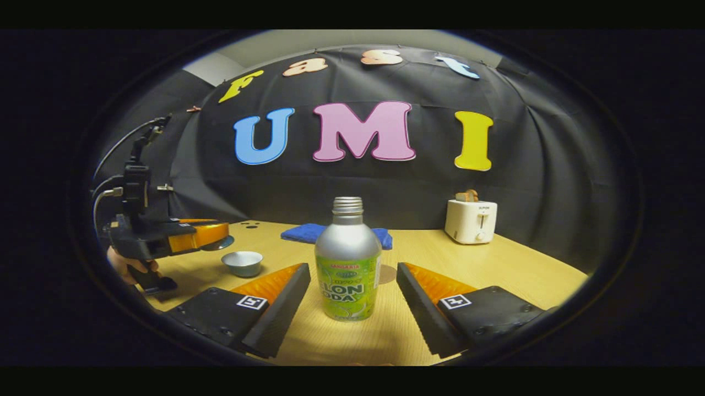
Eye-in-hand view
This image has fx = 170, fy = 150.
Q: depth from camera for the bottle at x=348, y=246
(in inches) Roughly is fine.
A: Around 6 in.
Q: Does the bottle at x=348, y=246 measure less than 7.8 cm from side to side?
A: Yep
